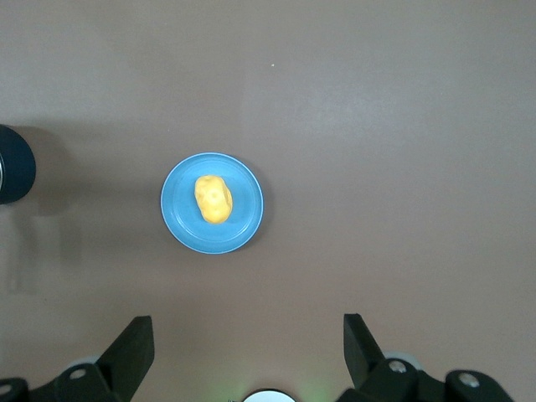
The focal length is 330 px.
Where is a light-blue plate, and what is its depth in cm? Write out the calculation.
Location: (205, 238)
Edges: (161, 203), (262, 203)
Span in pixels = 262 − 161 = 101 px
Actual span ≈ 19.7 cm
Distance = focal length × actual span ÷ span in pixels = 330 × 19.7 ÷ 101 = 64.4 cm
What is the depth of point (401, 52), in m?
0.583
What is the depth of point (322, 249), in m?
0.653
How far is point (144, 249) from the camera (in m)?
0.668
